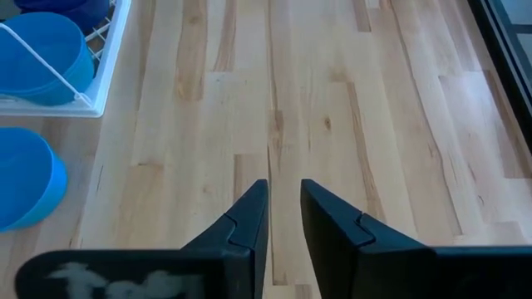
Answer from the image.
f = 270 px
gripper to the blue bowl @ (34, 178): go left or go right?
left
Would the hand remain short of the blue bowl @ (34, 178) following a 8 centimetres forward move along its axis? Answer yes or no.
yes
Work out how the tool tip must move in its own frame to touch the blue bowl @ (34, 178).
left: 28.8 centimetres; down: 9.2 centimetres; forward: 19.2 centimetres
